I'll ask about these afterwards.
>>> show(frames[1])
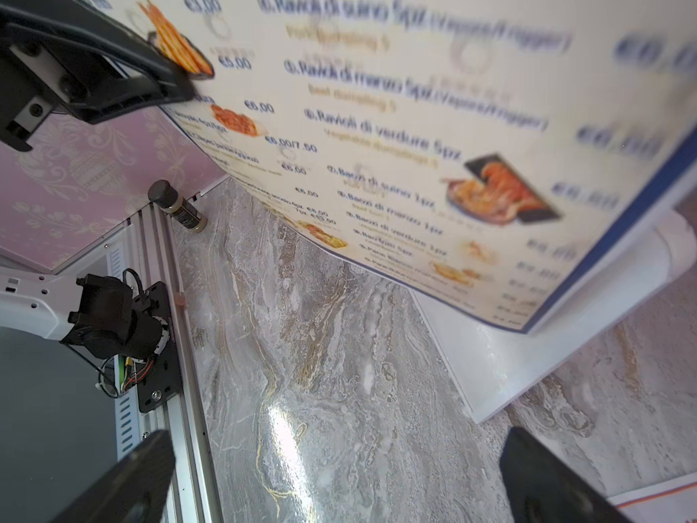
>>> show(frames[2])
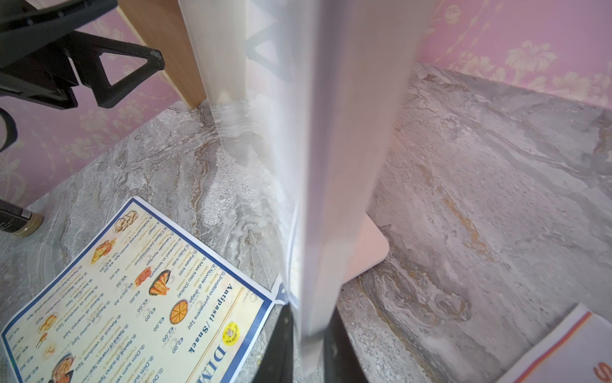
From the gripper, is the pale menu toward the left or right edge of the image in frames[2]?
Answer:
left
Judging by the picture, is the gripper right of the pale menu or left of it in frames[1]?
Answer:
left
